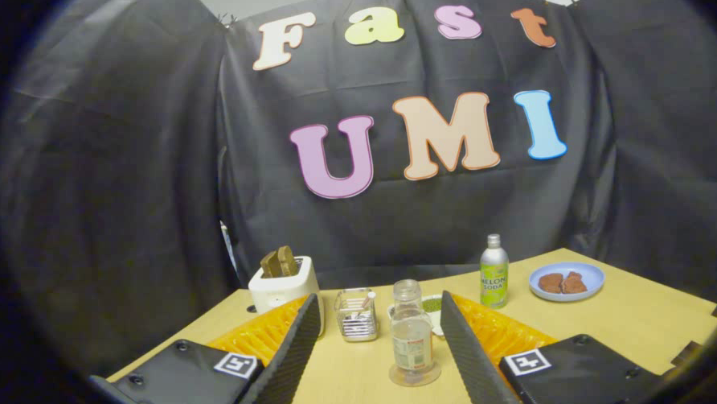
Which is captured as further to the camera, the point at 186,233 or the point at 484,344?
the point at 186,233

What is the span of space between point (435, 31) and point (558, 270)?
3.530 feet

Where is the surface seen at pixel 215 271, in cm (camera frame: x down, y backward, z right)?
(26.1, -74.7, -47.7)

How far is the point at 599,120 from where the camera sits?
27.78 inches

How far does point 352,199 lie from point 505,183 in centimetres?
53.1

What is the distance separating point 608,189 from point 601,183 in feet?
0.13

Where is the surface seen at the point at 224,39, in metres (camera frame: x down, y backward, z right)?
(-0.832, -0.868, -0.650)

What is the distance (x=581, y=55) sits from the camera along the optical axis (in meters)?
0.69

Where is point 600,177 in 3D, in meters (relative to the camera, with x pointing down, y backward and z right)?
(-0.105, -0.716, 0.954)

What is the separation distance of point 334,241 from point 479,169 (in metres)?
0.57

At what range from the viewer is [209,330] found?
50.6 centimetres

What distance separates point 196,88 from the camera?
741 mm

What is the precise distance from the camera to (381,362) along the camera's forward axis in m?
0.36

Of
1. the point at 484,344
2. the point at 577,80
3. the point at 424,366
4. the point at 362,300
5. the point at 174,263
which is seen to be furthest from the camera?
the point at 577,80

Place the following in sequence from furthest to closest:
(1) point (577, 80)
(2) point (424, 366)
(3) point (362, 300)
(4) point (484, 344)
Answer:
(1) point (577, 80) > (3) point (362, 300) > (2) point (424, 366) > (4) point (484, 344)

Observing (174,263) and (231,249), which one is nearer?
(174,263)

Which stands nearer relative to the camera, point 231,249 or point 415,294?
point 415,294

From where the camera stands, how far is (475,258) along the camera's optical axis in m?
0.84

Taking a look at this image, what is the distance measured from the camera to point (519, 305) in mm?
460

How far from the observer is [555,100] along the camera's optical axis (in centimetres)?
76.8

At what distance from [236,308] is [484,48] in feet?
4.52

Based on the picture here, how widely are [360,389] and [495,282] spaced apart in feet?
1.15

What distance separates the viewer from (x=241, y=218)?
0.91 meters
